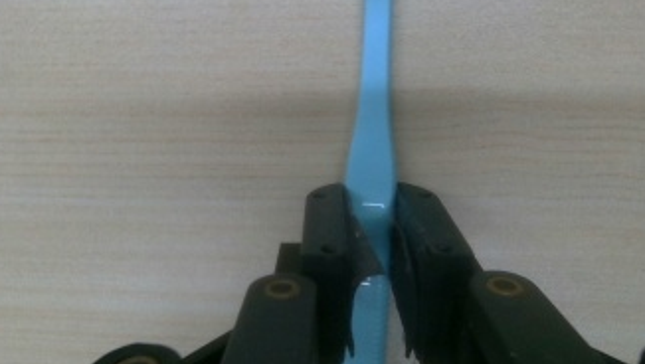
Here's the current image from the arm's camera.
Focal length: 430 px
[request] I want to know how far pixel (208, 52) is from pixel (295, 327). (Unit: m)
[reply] That's roughly 0.083 m.
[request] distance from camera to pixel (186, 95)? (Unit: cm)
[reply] 12.0 cm or so.
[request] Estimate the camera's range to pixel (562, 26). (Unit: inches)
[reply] About 4.3 in.
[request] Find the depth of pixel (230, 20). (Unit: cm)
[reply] The camera is 11.3 cm from pixel (230, 20).
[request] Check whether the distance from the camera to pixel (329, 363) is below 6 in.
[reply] Yes
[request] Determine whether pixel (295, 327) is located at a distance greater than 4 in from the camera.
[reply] No
